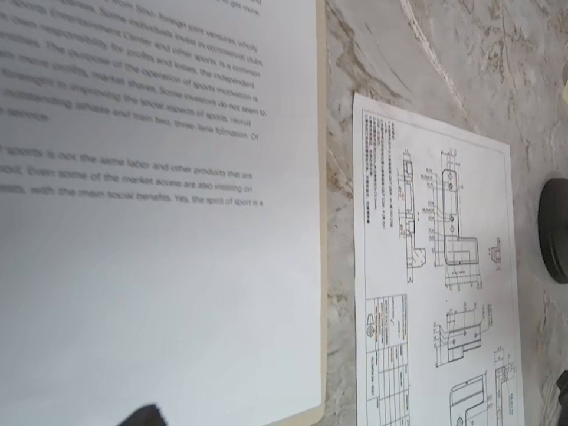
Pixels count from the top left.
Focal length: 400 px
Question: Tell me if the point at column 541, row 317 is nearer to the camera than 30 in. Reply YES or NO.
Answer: YES.

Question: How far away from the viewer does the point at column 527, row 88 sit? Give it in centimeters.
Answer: Along the camera's viewing axis, the point at column 527, row 88 is 38.5 cm out.

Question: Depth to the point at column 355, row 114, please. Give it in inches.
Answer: The z-distance from the camera to the point at column 355, row 114 is 9.8 in.

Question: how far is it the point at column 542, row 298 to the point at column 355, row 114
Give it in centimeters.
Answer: In the real scene, the point at column 542, row 298 and the point at column 355, row 114 are separated by 29.0 cm, point to point.

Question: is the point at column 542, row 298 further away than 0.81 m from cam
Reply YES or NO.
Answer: NO.

